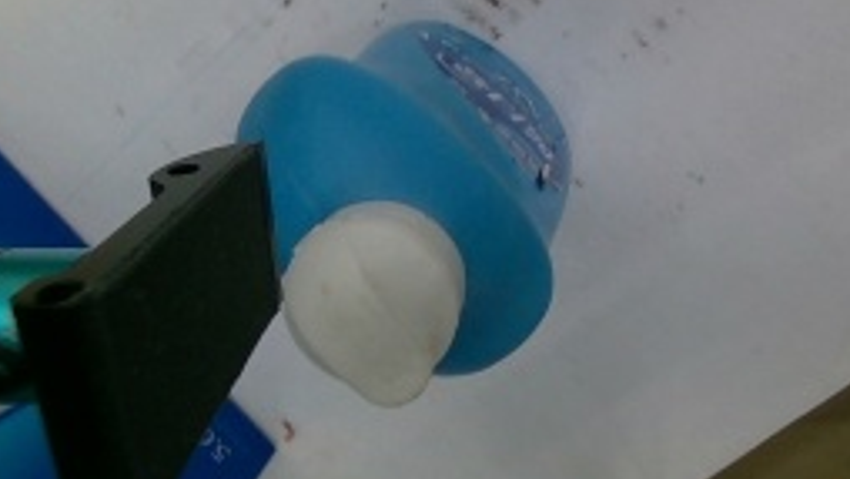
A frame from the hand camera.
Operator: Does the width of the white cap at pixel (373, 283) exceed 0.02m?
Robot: Yes.
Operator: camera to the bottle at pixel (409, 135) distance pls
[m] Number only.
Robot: 0.155
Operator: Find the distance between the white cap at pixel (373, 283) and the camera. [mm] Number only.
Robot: 123
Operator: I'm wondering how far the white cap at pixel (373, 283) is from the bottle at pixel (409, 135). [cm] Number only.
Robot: 4.1
